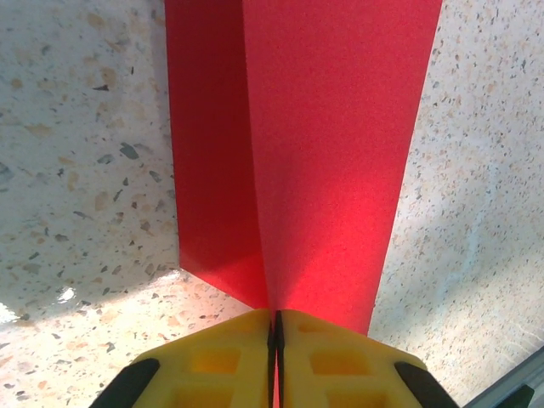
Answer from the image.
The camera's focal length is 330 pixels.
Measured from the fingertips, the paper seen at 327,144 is 0.058 metres away.
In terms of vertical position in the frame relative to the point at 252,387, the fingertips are further up.
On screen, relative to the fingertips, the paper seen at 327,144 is higher.
